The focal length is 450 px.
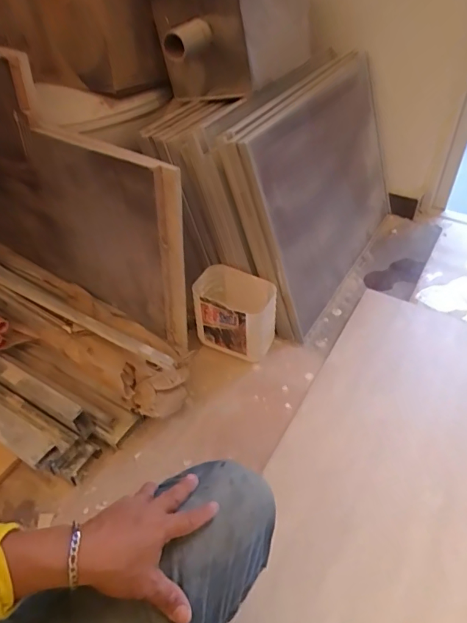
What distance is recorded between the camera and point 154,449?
89.3cm

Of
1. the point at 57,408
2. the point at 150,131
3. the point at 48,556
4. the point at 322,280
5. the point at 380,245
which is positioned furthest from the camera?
the point at 380,245

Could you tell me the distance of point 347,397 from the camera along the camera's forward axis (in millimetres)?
972

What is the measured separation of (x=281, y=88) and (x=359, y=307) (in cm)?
57.2

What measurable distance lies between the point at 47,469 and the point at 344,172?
1.009 metres

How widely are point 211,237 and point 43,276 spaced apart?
18.70 inches

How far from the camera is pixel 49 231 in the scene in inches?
46.80

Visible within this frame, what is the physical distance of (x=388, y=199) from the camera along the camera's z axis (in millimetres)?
1512

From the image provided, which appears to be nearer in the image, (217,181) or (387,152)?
(217,181)

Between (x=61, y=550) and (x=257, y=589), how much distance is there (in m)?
0.463

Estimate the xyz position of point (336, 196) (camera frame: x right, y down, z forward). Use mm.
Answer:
(273, -303, 1190)

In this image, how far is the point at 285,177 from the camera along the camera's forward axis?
92.5 centimetres

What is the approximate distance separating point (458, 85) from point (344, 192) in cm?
50.1

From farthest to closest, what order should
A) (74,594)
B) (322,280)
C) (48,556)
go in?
(322,280), (74,594), (48,556)

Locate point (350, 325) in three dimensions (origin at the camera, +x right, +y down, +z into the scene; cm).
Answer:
(29.7, 3.6, 114.8)

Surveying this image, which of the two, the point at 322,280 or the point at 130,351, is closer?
the point at 130,351

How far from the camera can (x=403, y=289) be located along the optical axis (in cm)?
126.5

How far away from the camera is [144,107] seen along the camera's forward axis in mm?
1162

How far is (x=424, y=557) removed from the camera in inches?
29.38

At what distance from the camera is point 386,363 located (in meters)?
1.025

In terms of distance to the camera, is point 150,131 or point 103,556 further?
point 150,131

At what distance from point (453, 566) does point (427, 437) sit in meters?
0.231

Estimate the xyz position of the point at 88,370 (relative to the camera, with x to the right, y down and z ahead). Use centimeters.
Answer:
(-29.3, 11.9, 90.8)
